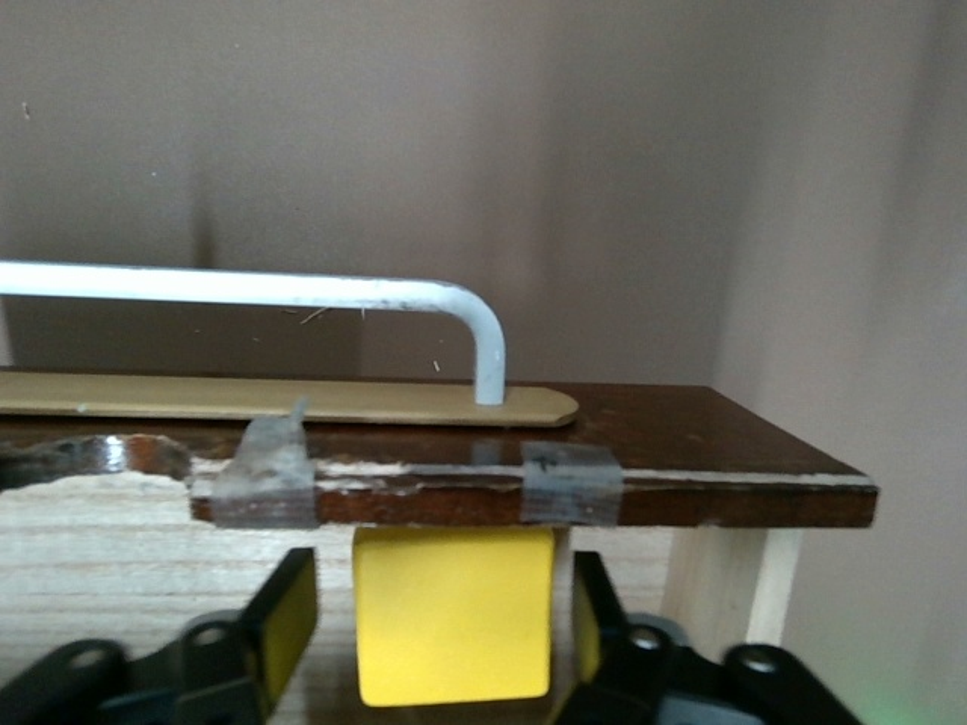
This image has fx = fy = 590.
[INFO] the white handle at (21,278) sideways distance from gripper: left 10 cm
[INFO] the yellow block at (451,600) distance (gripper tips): 2 cm
